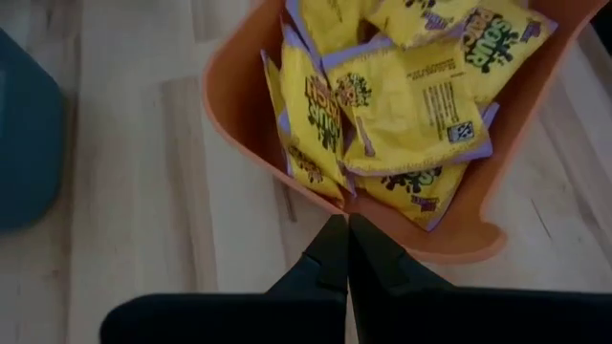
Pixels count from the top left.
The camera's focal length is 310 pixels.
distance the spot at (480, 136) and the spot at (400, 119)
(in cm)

4.1 centimetres.

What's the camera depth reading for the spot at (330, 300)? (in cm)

3.5 centimetres.

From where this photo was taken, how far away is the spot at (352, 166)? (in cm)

17.1 centimetres.

